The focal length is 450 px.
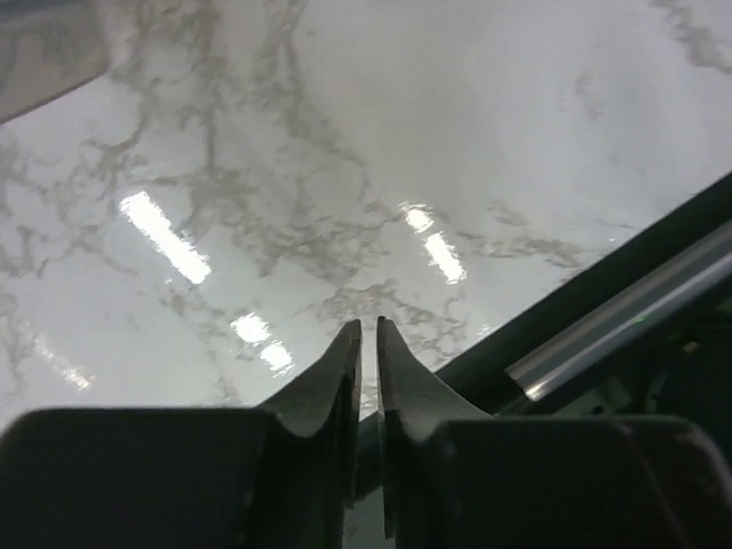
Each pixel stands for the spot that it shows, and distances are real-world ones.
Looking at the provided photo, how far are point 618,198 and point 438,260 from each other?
0.265 ft

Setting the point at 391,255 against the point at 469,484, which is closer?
the point at 469,484

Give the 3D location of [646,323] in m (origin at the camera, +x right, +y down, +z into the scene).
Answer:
(0.126, 0.021, 0.204)

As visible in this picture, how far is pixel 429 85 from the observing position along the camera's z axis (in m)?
0.157

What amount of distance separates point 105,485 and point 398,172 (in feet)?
0.484

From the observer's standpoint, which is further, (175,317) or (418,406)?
(175,317)

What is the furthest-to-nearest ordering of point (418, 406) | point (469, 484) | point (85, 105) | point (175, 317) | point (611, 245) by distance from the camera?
point (611, 245) > point (175, 317) > point (85, 105) > point (418, 406) > point (469, 484)

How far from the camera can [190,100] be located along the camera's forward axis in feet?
0.475

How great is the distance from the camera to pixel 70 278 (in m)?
0.158

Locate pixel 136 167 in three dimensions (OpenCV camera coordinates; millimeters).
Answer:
(-79, -36, 149)

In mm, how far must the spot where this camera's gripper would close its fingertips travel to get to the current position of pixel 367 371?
49

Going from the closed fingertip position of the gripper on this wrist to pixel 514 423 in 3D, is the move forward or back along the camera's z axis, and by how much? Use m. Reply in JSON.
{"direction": "back", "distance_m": 0.116}

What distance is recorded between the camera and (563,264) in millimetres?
193

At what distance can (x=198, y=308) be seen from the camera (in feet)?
0.559

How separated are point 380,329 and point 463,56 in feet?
0.326

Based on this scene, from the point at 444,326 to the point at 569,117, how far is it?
0.096 meters

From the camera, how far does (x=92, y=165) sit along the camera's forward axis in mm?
146

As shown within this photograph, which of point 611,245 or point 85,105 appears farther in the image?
point 611,245

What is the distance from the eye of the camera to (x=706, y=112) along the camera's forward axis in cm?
18.0

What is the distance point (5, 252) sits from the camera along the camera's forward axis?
5.93 inches

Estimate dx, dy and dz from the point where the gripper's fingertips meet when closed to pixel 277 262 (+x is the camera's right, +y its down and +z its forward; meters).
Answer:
(-0.034, -0.024, 0.020)

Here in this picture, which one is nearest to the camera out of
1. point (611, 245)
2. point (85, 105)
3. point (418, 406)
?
point (418, 406)

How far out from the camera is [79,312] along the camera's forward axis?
0.534ft

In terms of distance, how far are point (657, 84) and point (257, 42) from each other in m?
0.150

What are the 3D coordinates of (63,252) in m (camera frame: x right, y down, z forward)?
(-0.107, -0.008, 0.154)

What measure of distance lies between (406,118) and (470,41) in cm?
3.4

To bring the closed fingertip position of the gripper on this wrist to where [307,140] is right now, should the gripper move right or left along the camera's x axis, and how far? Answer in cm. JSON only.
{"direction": "left", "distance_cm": 2.1}
